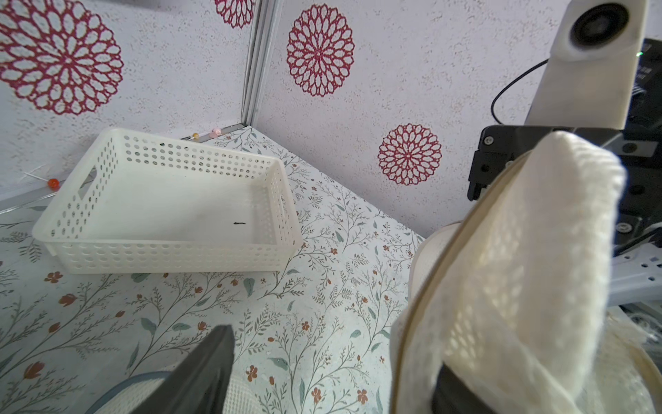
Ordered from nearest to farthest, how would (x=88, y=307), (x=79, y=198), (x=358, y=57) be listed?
1. (x=88, y=307)
2. (x=79, y=198)
3. (x=358, y=57)

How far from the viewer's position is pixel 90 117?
42.8 cm

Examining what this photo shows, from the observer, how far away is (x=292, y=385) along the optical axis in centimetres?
32.1

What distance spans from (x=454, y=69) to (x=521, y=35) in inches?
4.70

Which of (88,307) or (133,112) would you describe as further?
(133,112)

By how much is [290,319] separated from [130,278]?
245 mm

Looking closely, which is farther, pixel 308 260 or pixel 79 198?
pixel 308 260

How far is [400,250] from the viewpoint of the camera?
0.604 meters

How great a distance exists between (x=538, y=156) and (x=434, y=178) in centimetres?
64.3

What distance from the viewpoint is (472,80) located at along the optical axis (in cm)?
53.2

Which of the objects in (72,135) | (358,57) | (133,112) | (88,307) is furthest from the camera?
(358,57)

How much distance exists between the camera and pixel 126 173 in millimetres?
438

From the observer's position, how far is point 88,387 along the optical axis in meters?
0.251

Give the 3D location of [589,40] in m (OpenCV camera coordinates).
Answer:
(0.172, -0.096, 0.145)

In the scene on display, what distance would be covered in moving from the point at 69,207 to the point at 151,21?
35.0cm

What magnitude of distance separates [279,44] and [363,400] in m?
0.815

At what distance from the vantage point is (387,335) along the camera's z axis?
0.425m

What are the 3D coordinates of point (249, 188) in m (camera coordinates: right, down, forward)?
(-0.156, -0.036, 0.551)

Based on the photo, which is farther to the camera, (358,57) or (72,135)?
(358,57)

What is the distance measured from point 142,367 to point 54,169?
15.11 inches

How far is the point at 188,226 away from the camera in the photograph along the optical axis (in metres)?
0.419

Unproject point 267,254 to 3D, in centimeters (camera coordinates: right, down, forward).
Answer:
(-8.0, 7.7, 38.8)

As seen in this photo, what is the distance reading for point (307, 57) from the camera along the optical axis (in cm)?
66.9
